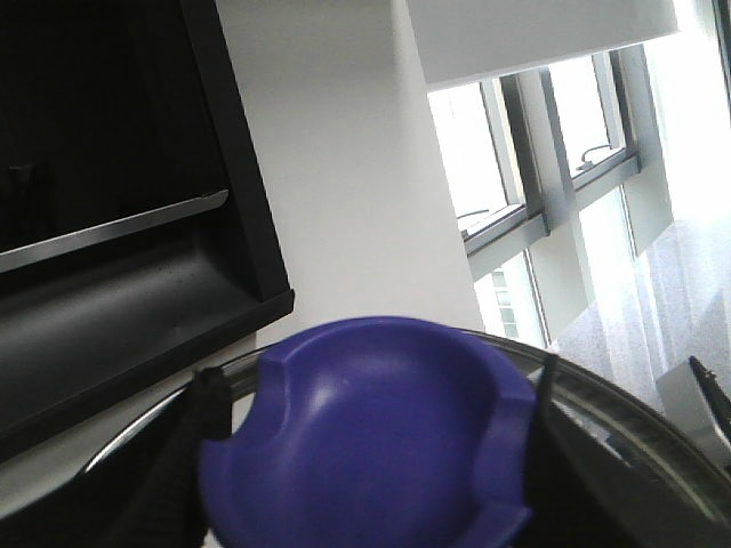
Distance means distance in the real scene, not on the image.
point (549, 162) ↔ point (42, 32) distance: 135.9 centimeters
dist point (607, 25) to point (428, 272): 112.9 centimeters
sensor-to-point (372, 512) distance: 9.1 centimeters
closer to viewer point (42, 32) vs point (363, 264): Point (42, 32)
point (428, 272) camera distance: 77.3 centimeters
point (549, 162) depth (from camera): 156.2 centimeters
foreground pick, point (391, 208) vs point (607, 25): Point (391, 208)
